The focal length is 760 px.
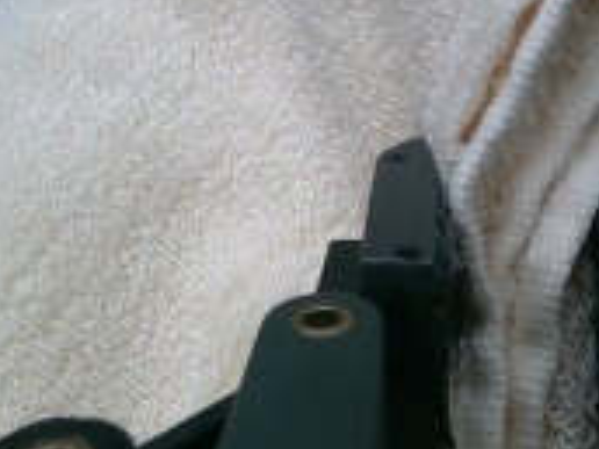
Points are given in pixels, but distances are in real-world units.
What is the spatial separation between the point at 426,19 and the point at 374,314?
0.189 ft

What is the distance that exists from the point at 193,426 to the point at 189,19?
111 millimetres

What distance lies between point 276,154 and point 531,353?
0.216ft

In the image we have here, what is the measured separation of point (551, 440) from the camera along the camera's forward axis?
88 millimetres

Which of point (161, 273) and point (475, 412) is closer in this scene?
point (475, 412)

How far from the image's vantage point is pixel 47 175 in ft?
0.495

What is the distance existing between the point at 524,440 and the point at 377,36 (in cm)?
6.9

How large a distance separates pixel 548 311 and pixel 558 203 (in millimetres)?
13

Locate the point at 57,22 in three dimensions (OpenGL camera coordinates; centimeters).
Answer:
(-5.3, 4.6, -17.9)

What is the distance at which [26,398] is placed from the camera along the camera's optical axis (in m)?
0.127

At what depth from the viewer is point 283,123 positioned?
5.53 inches

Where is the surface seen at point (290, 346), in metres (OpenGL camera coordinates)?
(0.000, -0.011, -0.069)

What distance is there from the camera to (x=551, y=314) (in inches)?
3.37

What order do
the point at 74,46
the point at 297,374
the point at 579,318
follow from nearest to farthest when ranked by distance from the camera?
the point at 297,374
the point at 579,318
the point at 74,46

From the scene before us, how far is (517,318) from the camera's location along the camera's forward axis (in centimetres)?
8.8

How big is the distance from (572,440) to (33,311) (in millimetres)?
89

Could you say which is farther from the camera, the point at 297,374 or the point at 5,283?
the point at 5,283

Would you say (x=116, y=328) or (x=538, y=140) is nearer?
(x=538, y=140)

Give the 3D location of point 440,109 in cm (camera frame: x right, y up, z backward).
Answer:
(2.0, 1.6, -10.3)

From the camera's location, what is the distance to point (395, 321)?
79 millimetres

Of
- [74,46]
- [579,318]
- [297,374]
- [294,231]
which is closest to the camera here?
[297,374]

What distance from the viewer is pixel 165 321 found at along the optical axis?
129 mm

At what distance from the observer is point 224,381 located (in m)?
0.114
